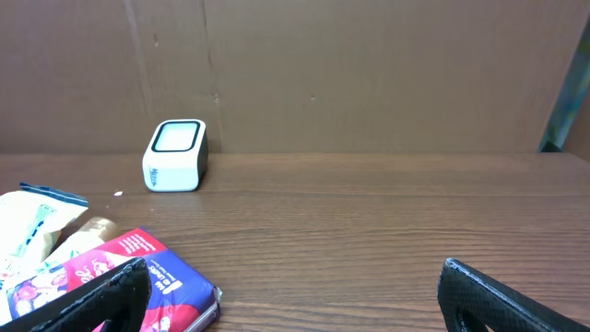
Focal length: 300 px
(1) From fingertips to the packet at (40,208), what's the distance? A rough figure will do. Use a full sentence.
Solution: Measured at the fingertips, my distance to the packet at (40,208) is 399 mm.
(2) Along the viewing direction, how far away is the white barcode scanner? A rough figure will do. Use a full sentence.
Solution: The estimated depth of the white barcode scanner from the camera is 495 mm.
(3) Left/right offset of the white barcode scanner with respect to the end effector? A rough figure will do. Use a full sentence.
Solution: For the fingers to line up with the white barcode scanner, the hand should shift 193 mm to the left.
